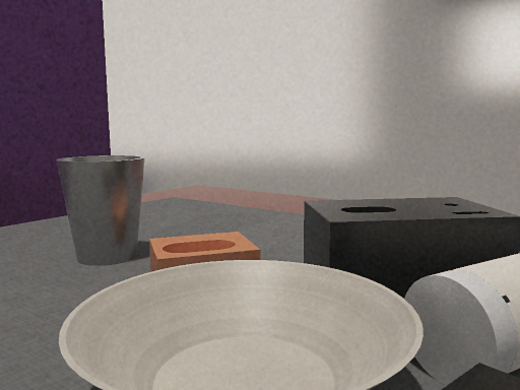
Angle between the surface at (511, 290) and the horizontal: 39 degrees
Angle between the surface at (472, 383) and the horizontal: 0 degrees
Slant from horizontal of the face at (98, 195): 83 degrees
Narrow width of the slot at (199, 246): 31 millimeters
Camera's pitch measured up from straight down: 81 degrees
